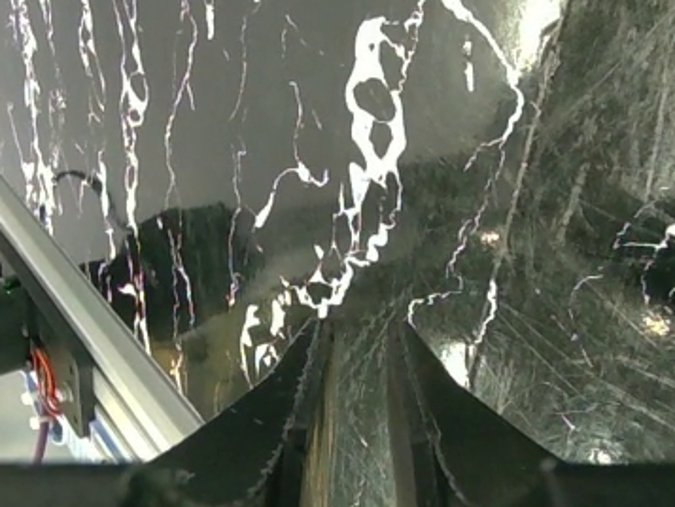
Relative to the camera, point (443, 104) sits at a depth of 17.9 cm.
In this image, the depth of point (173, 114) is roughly 29.8 cm.
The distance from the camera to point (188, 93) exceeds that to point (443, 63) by 10.7 cm.
